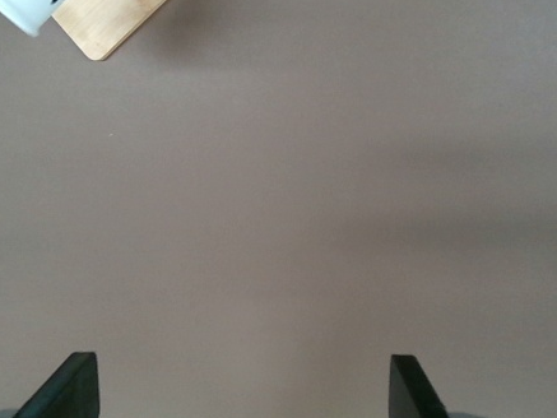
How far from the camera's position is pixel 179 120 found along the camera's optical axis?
0.617 m

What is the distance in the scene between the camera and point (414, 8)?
1.881 feet

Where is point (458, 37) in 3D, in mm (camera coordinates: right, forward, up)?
(213, 578, 203)

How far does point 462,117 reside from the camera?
1.966ft

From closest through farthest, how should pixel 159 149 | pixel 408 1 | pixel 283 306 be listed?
pixel 408 1
pixel 159 149
pixel 283 306

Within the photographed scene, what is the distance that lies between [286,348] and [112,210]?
0.298 meters

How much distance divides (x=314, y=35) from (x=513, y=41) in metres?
0.235

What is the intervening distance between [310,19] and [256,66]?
0.085 meters

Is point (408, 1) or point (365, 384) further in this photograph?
point (365, 384)

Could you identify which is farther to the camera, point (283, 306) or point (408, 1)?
point (283, 306)

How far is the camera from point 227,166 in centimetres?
62.7

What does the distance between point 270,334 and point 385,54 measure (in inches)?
15.48

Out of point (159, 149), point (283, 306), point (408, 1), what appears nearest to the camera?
point (408, 1)

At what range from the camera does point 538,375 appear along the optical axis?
2.206ft

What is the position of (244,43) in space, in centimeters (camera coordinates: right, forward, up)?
(-4.2, 59.2, 20.0)

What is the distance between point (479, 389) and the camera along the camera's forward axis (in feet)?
2.235

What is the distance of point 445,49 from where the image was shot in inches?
22.91

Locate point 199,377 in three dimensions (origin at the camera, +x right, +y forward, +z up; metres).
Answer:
(-0.111, 0.699, -0.237)

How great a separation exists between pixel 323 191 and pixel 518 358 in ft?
1.147

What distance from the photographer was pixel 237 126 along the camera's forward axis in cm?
61.5

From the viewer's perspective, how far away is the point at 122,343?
693 millimetres

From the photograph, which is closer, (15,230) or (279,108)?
(279,108)

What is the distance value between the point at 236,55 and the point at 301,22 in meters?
0.087
